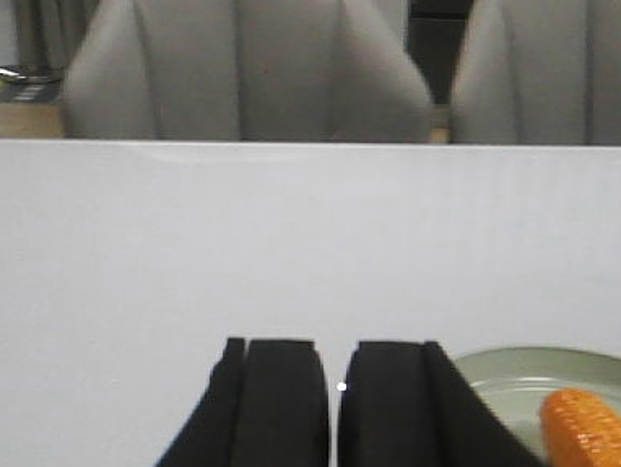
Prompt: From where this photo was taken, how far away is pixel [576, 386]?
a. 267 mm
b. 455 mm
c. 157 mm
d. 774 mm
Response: b

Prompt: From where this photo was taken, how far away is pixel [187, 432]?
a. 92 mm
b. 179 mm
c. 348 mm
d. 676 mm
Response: a

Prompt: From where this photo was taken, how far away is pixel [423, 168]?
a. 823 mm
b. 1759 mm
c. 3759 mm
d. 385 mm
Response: a

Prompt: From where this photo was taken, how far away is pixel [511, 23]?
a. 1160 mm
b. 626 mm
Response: a

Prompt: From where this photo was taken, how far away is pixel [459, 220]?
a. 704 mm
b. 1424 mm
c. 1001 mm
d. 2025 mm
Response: a

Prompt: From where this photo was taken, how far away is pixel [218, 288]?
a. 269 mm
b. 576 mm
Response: b

